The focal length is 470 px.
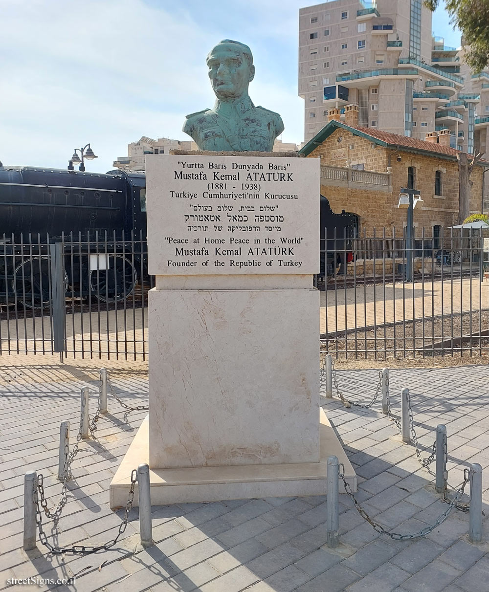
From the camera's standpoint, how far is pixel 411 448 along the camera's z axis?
399cm

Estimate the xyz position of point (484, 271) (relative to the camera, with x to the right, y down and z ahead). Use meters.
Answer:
(10.27, -1.05, 20.30)

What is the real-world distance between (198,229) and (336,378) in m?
3.77

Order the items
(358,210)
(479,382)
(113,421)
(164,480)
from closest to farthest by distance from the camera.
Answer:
(164,480) < (113,421) < (479,382) < (358,210)

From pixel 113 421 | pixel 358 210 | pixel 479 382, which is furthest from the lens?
pixel 358 210

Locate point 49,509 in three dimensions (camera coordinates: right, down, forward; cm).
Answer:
(-126, 138, 306)

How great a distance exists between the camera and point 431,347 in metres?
8.38

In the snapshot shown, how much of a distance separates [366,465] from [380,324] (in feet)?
21.7

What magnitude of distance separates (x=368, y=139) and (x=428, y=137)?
11.1 metres

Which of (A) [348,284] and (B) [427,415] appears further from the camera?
(A) [348,284]

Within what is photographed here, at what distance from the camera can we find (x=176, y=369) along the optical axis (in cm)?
335

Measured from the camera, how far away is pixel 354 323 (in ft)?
34.0

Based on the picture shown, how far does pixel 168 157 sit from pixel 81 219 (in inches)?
397

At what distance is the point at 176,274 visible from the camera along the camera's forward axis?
3.29 metres

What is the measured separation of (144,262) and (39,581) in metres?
11.8

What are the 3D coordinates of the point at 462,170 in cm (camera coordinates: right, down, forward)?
(1440, -831, 3133)

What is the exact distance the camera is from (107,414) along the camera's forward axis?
4934 millimetres

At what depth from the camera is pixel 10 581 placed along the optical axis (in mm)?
2395

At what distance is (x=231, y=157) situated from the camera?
3281mm

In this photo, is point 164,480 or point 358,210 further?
point 358,210

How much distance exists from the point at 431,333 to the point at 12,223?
9.74 meters

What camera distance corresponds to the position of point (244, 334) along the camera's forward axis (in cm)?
336

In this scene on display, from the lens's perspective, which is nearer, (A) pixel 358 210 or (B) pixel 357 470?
(B) pixel 357 470
